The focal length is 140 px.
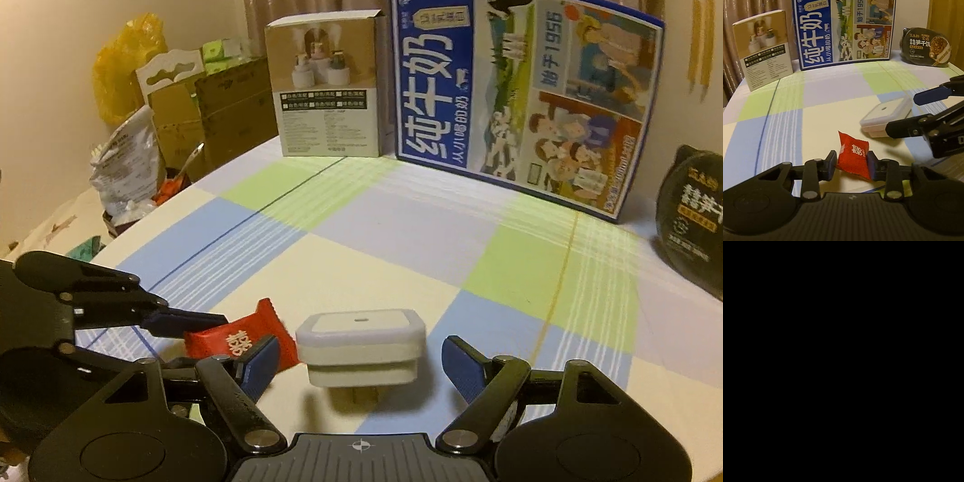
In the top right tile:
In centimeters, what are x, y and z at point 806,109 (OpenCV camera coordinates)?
(-6.7, -1.9, 25.5)

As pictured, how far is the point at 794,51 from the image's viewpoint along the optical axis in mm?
348

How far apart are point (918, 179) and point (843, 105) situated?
205 mm

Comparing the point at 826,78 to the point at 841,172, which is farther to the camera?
the point at 826,78

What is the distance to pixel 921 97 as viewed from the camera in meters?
0.179

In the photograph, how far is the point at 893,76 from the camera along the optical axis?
342 mm

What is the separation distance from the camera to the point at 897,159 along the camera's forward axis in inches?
6.96

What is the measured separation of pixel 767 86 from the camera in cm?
32.7

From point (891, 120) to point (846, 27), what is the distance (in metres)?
0.296

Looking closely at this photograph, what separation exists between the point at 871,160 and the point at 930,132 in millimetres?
56

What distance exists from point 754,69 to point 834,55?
21.5 centimetres

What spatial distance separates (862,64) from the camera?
39.7cm

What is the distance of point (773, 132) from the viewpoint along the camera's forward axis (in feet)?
0.713

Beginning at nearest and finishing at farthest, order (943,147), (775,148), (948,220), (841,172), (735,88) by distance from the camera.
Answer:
1. (948,220)
2. (943,147)
3. (841,172)
4. (775,148)
5. (735,88)

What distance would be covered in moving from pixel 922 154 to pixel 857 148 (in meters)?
0.102

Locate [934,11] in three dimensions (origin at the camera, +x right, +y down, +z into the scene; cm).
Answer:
(39.3, -48.6, 40.4)

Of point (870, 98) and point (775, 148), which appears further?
point (870, 98)

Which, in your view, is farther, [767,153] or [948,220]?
[767,153]

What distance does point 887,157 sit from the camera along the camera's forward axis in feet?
0.590

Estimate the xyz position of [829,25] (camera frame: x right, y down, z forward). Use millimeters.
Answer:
(-39, -239, 306)

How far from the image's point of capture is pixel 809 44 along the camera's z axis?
329 millimetres

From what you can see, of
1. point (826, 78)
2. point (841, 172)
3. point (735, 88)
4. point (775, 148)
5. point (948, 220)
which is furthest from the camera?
point (735, 88)

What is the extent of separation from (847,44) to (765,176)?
37.4 cm
